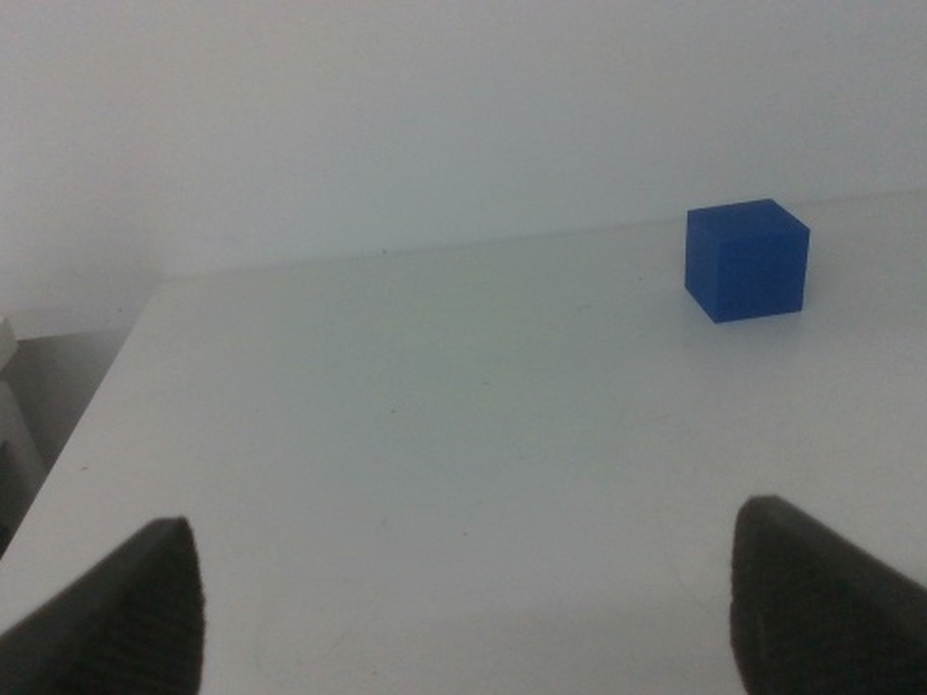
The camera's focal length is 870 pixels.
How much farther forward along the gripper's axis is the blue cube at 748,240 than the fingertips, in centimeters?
Something like 36.7 cm.

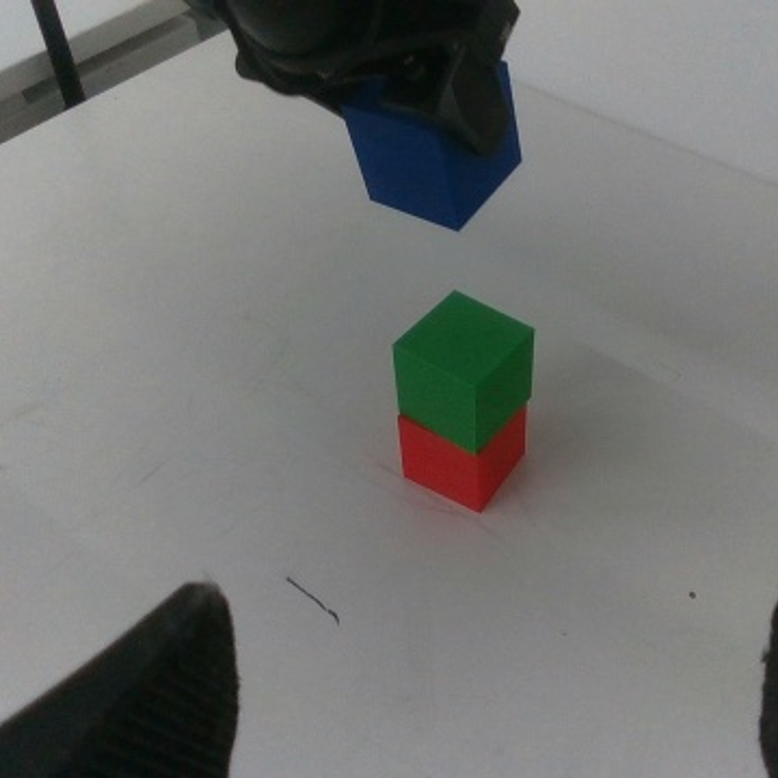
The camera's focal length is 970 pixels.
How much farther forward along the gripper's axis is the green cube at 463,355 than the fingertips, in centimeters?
Something like 33.8 cm.

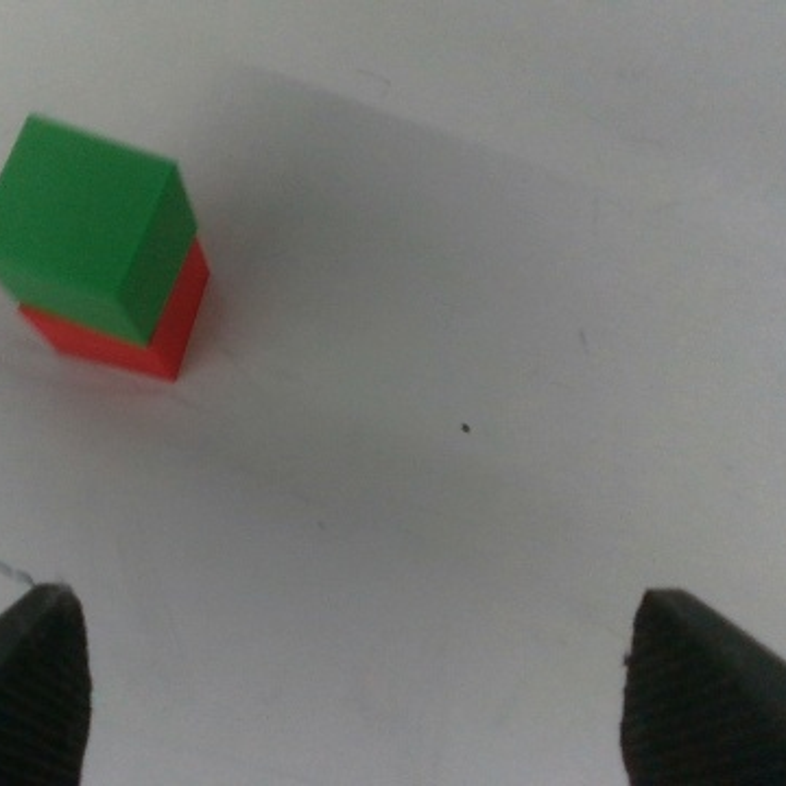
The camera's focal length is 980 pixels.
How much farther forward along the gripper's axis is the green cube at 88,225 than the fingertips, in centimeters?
Something like 19.8 cm.

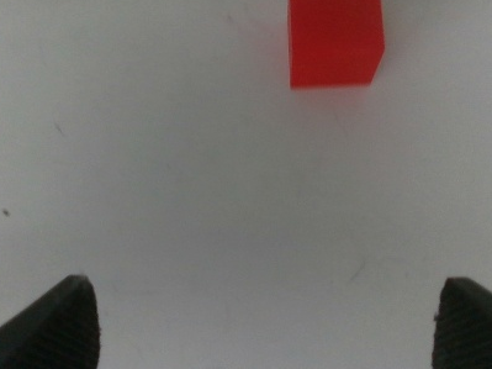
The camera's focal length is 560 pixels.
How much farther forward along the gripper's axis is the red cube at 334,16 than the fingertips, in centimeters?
Something like 21.3 cm.

